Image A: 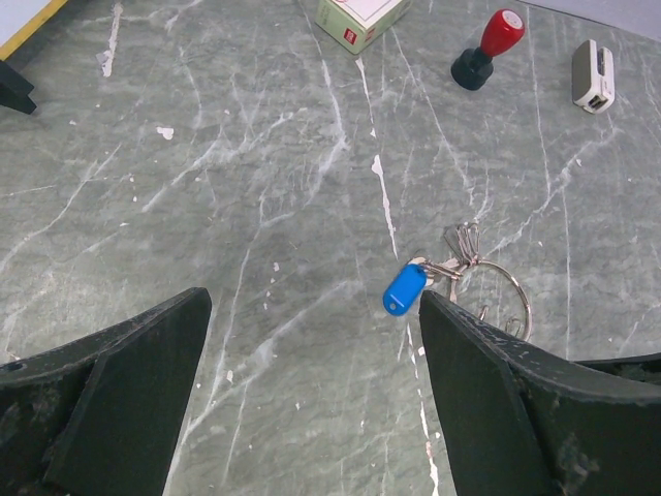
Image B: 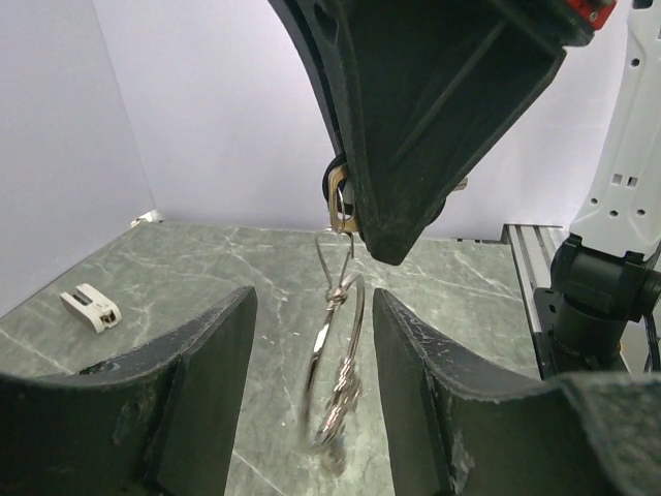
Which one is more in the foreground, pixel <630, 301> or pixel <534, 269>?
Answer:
pixel <630, 301>
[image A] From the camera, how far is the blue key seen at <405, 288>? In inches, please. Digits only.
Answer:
12.6
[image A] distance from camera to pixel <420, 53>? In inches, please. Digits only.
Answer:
17.4
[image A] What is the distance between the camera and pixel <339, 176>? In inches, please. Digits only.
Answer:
13.7
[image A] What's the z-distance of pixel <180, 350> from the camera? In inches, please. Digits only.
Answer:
4.9
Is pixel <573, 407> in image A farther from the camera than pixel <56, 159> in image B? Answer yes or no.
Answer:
no
